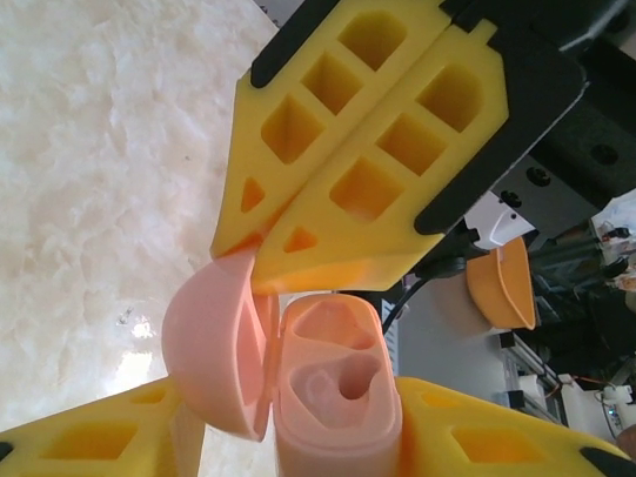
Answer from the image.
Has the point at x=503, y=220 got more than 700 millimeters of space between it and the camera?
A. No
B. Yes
A. No
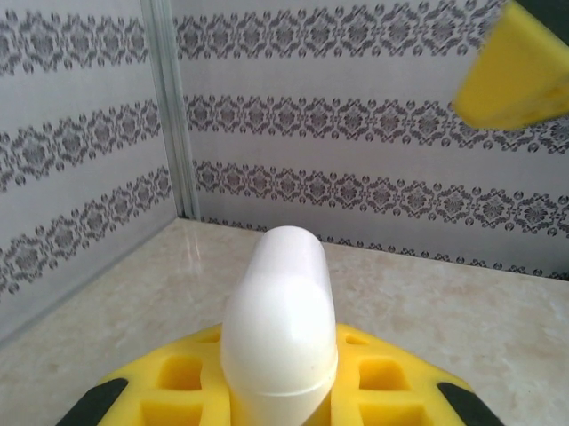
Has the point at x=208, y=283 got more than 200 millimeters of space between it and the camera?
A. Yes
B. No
A. Yes
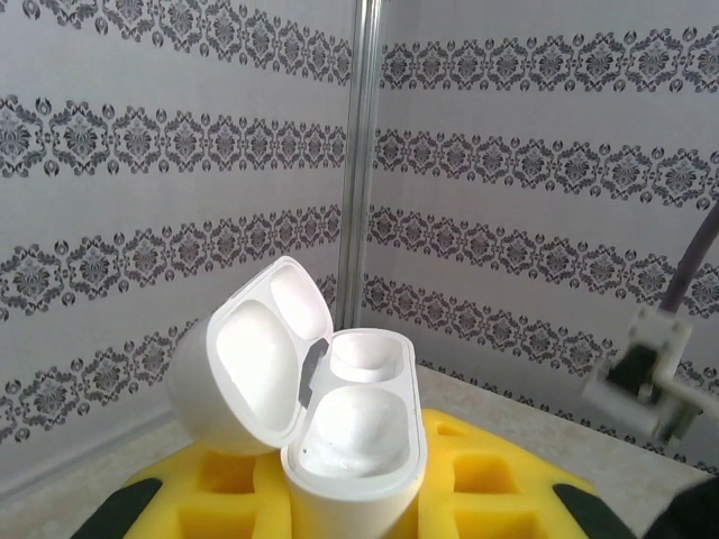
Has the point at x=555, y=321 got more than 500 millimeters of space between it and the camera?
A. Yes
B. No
A. Yes
